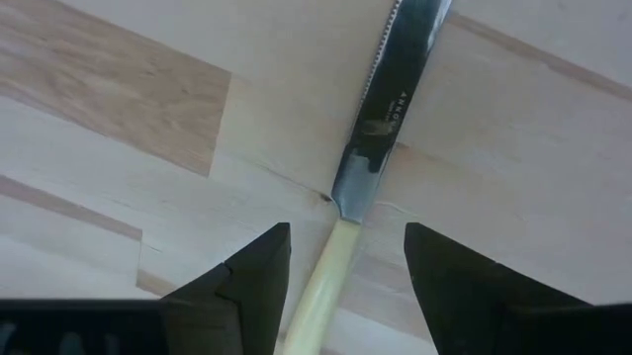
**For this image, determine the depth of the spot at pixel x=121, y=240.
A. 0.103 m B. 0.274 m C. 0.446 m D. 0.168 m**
D.

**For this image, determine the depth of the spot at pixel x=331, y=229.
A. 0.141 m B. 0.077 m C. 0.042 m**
A.

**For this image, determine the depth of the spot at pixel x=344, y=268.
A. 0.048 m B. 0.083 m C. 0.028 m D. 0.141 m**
D.

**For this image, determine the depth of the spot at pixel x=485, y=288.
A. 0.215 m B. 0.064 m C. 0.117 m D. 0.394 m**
B.

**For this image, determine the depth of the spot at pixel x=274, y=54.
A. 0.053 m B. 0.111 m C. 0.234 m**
B.

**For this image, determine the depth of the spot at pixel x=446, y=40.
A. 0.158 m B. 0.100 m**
B.

